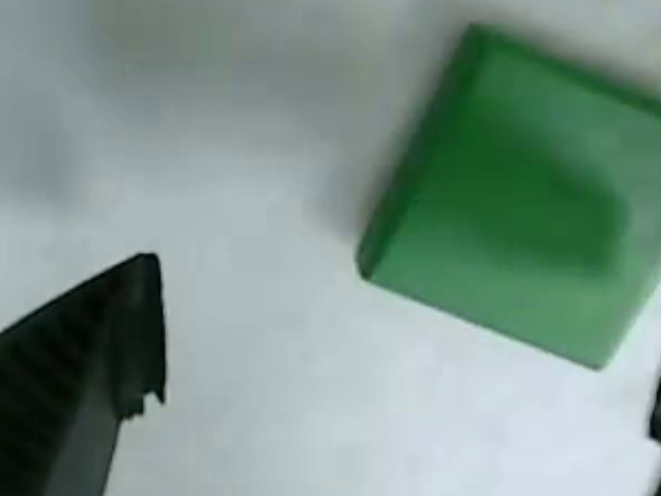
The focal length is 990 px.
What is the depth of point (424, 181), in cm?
12.3
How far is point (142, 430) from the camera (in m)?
0.144
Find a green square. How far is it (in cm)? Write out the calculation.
Position in the image: (545, 195)
Edge pixels: (484, 325), (606, 80)
Size in the image = sqrt((606 - 484)^2 + (325 - 80)^2) = 274 px
True size: about 3.5 cm
Depth = focal length * true size / size in the image = 990 * 3.5 / 274 = 12.6 cm
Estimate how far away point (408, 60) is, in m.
0.123
